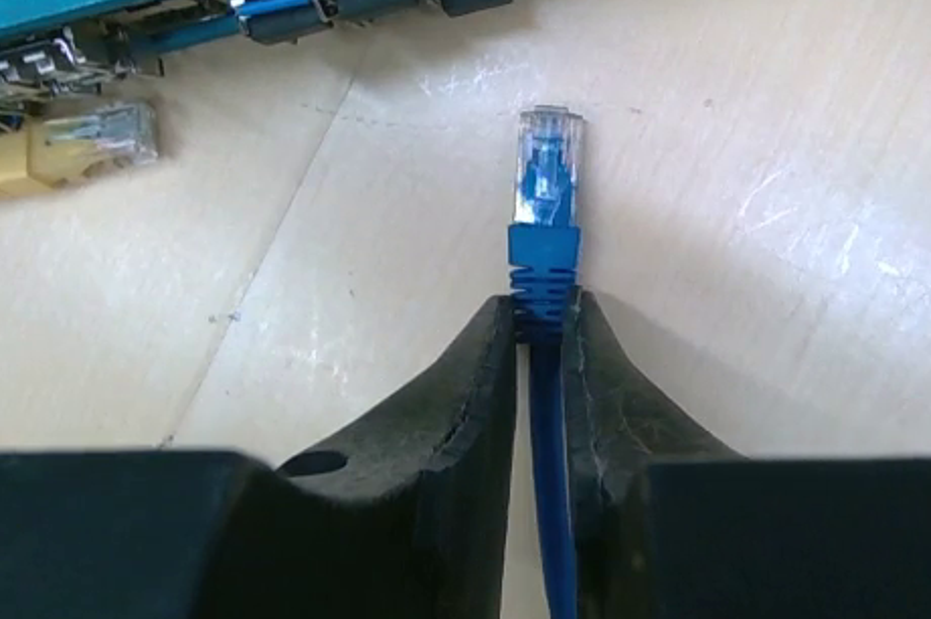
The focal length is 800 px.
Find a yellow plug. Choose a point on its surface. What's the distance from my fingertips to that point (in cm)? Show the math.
Where the fingertips would meet: at (542, 313), depth: about 14.9 cm
Yellow plug: at (55, 152), depth: about 15.0 cm
Ahead = object depth - fingertip depth = 15.0 - 14.9 = 0.1 cm
Right of the fingertips: about -9.3 cm
Down from the fingertips: about -3.0 cm
Distance = sqrt(ahead^2 + right^2 + down^2) = sqrt(0.1^2 + (-9.3)^2 + (-3.0)^2) = 9.8 cm
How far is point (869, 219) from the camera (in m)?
0.158
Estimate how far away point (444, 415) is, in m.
0.089
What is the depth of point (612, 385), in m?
0.098
